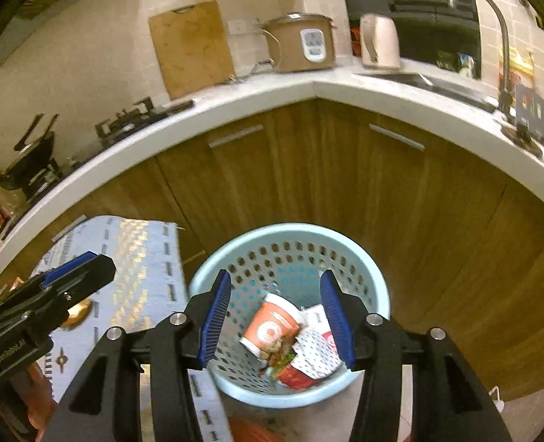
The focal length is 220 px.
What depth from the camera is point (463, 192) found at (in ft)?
0.977

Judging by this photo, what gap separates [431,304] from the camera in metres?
0.478

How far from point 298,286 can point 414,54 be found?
1.066m

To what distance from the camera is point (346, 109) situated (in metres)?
0.480

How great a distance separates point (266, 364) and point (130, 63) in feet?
3.761

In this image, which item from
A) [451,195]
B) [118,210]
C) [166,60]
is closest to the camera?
[451,195]

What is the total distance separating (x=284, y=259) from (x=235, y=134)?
12.72 inches

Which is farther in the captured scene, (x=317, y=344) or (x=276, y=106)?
(x=276, y=106)

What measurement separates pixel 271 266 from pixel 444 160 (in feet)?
1.248

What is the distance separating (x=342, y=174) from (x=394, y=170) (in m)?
0.205

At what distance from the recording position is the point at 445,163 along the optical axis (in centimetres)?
31.0

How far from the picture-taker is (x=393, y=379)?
0.148 ft

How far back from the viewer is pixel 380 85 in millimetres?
390

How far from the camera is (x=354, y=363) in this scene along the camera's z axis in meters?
0.060

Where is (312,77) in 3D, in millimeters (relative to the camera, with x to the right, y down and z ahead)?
(114, -417, 548)

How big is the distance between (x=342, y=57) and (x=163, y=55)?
2.751 ft

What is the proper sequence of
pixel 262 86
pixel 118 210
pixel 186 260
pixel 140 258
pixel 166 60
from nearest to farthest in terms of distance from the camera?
1. pixel 140 258
2. pixel 118 210
3. pixel 262 86
4. pixel 186 260
5. pixel 166 60

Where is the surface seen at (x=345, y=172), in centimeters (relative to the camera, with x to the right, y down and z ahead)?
(21.4, -14.0, 61.7)

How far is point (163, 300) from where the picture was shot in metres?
0.232

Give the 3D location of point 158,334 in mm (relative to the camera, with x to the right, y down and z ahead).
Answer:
(-41, 40, 65)

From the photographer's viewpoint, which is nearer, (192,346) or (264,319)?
(192,346)

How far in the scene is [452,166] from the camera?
0.978ft

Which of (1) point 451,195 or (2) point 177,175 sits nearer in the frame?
(1) point 451,195
